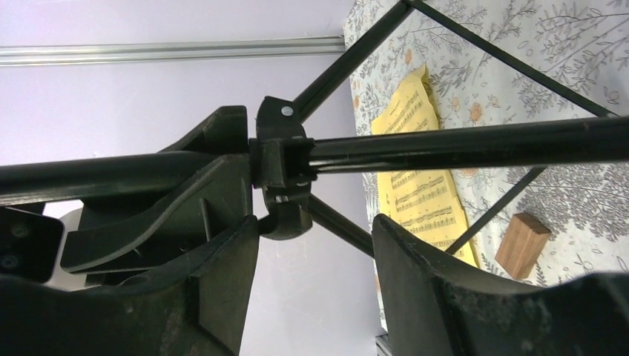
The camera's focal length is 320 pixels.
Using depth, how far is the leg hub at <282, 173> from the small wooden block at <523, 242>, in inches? Around 10.3 inches.
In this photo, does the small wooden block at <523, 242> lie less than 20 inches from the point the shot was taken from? Yes.
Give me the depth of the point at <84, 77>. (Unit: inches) Around 27.2 inches.
